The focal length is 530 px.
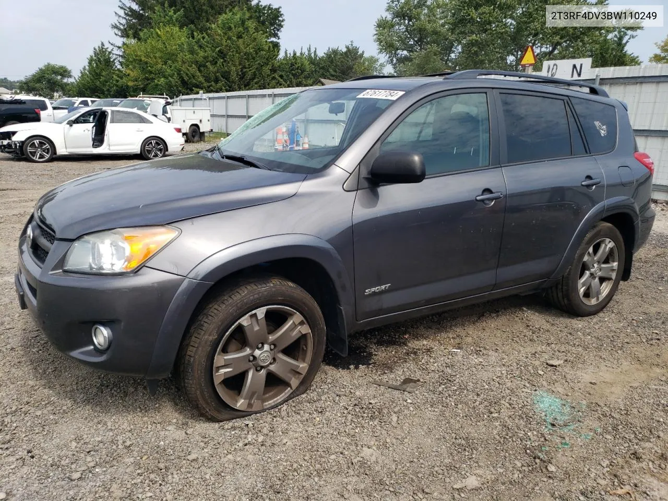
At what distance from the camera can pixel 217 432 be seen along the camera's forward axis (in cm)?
267

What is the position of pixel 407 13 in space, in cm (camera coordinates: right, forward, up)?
(818, 5959, 2640)

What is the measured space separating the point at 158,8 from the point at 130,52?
36.7 feet

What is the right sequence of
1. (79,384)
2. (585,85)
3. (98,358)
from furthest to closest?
(585,85), (79,384), (98,358)

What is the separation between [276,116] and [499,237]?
1.70 m

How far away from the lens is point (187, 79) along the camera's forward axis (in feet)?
122

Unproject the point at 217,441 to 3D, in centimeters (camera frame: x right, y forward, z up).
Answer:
(-57, 260, -93)

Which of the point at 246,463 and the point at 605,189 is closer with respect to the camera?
the point at 246,463

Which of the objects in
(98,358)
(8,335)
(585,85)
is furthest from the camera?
(585,85)

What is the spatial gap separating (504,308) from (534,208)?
1213 mm

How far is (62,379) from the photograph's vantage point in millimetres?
3102

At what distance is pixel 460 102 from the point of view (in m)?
3.33

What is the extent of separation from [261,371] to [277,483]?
58 centimetres

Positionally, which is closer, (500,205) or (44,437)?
(44,437)

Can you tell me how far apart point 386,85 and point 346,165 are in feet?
2.72

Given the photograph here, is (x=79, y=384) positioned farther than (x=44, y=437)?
Yes

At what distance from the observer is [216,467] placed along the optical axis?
242 cm

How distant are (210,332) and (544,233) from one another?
236 cm

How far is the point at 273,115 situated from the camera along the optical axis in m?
3.74

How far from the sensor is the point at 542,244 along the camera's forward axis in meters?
3.65

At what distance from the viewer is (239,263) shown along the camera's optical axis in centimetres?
248

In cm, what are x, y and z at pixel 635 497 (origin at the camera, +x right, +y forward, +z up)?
(130, 229, -106)

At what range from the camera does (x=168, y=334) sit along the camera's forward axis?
2.41 metres
